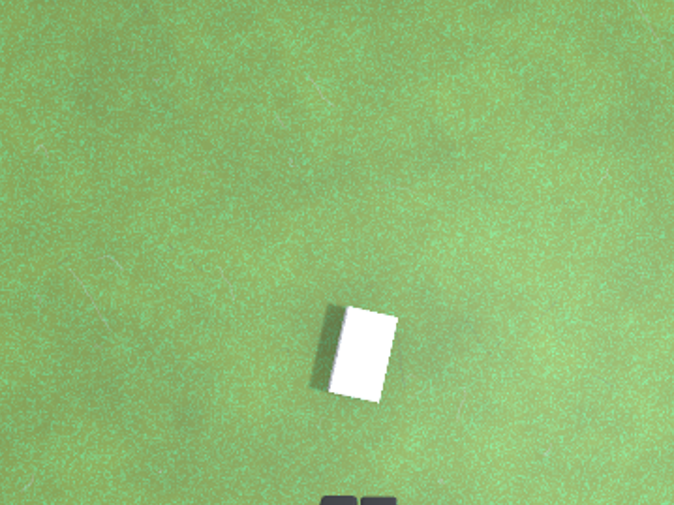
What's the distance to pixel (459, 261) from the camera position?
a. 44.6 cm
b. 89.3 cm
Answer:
a
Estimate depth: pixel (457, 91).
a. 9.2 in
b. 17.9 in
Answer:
b
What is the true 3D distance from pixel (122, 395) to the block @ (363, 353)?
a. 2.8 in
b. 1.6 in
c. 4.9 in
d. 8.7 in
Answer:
c
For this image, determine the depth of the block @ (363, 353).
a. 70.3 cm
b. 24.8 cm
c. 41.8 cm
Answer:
c
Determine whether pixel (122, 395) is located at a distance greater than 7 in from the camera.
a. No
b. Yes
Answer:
b
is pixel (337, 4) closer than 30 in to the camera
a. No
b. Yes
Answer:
b
